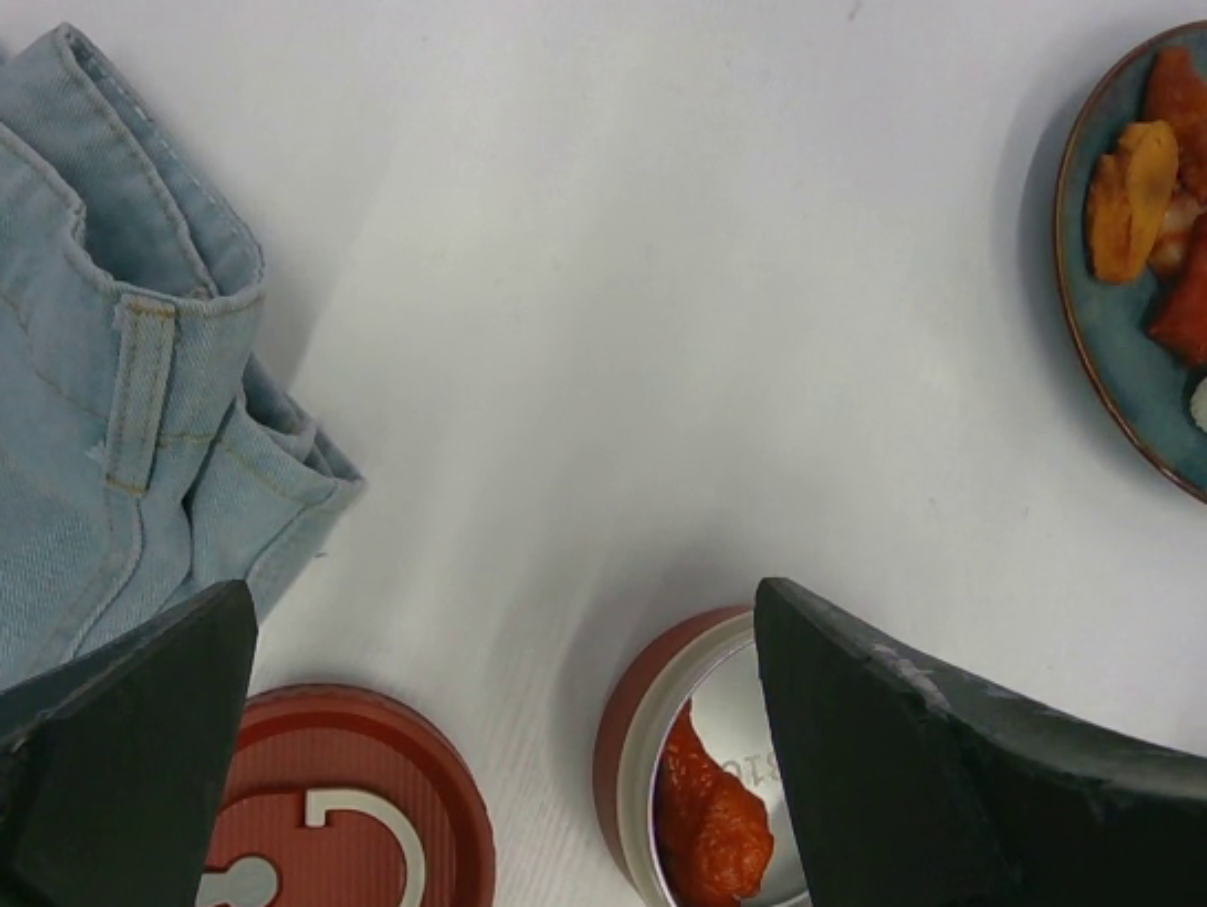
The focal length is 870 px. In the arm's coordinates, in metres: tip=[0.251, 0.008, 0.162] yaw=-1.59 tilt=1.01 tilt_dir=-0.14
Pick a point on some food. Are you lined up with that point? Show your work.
Food: at (1130, 191)
Going straight down, the gripper lands at: (417, 596)
Offset right in the image ~ 0.273 m
Offset up in the image ~ 0.154 m
Image right, in the arm's axes = (cos(yaw), sin(yaw)) = (cos(-1.59), sin(-1.59)) = (-0.019, -1.000)
Image up, in the arm's axes = (-sin(yaw), cos(yaw)) = (1.000, -0.019)
Move = offset right * image right + offset up * image up = 0.273 * (-0.019, -1.000) + 0.154 * (1.000, -0.019) = (0.149, -0.276) m
Target = tip + move = (0.251, 0.008) + (0.149, -0.276) = (0.400, -0.268) m
Distance to move = sqrt(0.149**2 + (-0.276)**2) = 0.314 m
Lined up (within 0.02 m)? 0.314 >= 0.02, so no
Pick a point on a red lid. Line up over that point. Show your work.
Red lid: at (345, 899)
Going straight down, the gripper lands at: (417, 596)
Offset right in the image ~ -0.023 m
Offset up in the image ~ -0.093 m
Image right, in the arm's axes = (cos(yaw), sin(yaw)) = (cos(-1.59), sin(-1.59)) = (-0.019, -1.000)
Image up, in the arm's axes = (-sin(yaw), cos(yaw)) = (1.000, -0.019)
Move = offset right * image right + offset up * image up = -0.023 * (-0.019, -1.000) + (-0.093) * (1.000, -0.019) = (-0.093, 0.025) m
Target = tip + move = (0.251, 0.008) + (-0.093, 0.025) = (0.158, 0.033) m
Distance to move = sqrt((-0.093)**2 + 0.025**2) = 0.096 m
Lined up before the move (within 0.02 m)? 0.096 >= 0.02, so no
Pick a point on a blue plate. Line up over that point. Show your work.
Blue plate: at (1146, 388)
Going straight down, the gripper lands at: (417, 596)
Offset right in the image ~ 0.292 m
Offset up in the image ~ 0.081 m
Image right, in the arm's axes = (cos(yaw), sin(yaw)) = (cos(-1.59), sin(-1.59)) = (-0.019, -1.000)
Image up, in the arm's axes = (-sin(yaw), cos(yaw)) = (1.000, -0.019)
Move = offset right * image right + offset up * image up = 0.292 * (-0.019, -1.000) + 0.081 * (1.000, -0.019) = (0.075, -0.294) m
Target = tip + move = (0.251, 0.008) + (0.075, -0.294) = (0.326, -0.286) m
Distance to move = sqrt(0.075**2 + (-0.294)**2) = 0.303 m
Lined up before the move (within 0.02 m)? 0.303 >= 0.02, so no
